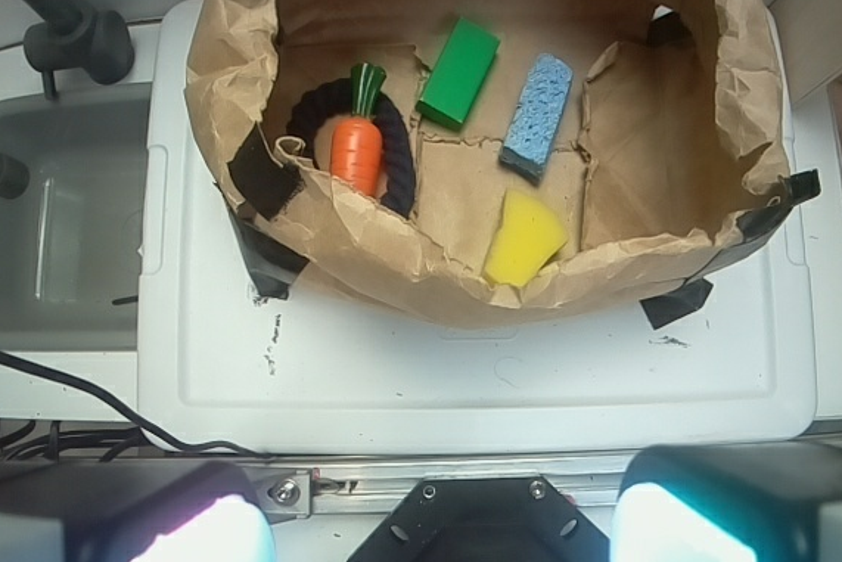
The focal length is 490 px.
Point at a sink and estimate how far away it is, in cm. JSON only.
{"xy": [62, 211], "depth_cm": 37.2}
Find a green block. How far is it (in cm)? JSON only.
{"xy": [460, 70], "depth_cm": 28.3}
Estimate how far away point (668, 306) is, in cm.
27.8
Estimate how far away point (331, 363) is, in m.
0.287
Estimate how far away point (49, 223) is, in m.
0.371
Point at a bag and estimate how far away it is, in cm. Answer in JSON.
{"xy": [416, 278], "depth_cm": 17.0}
